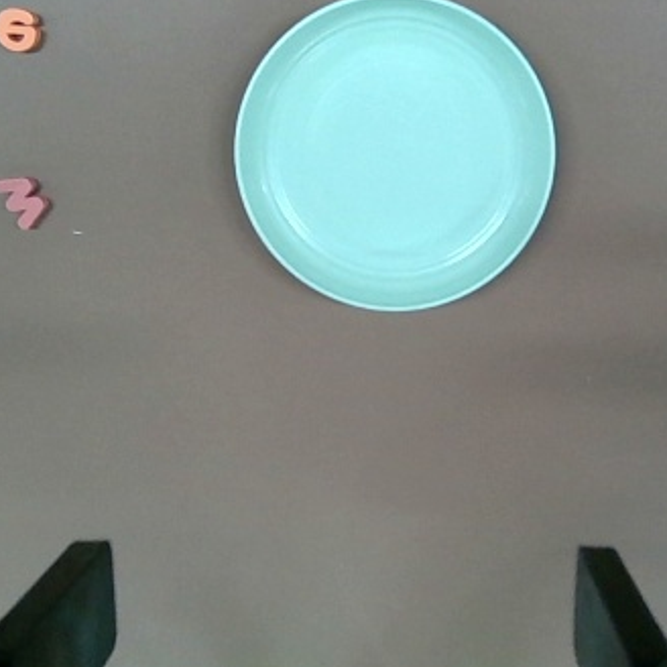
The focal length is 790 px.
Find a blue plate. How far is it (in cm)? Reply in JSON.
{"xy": [395, 147], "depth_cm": 50.6}
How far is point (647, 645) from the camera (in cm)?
11.4
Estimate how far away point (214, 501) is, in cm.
58.7
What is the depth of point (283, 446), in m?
0.573
